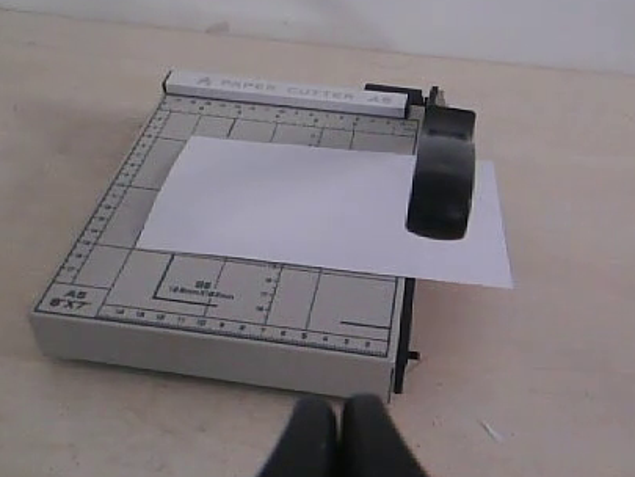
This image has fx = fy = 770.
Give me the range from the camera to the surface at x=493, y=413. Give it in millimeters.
380
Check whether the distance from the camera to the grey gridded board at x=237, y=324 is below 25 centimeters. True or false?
false
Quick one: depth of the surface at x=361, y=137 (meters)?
0.495
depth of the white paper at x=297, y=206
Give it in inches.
17.4
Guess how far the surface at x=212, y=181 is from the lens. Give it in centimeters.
46.1
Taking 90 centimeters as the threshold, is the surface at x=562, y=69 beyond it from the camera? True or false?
false
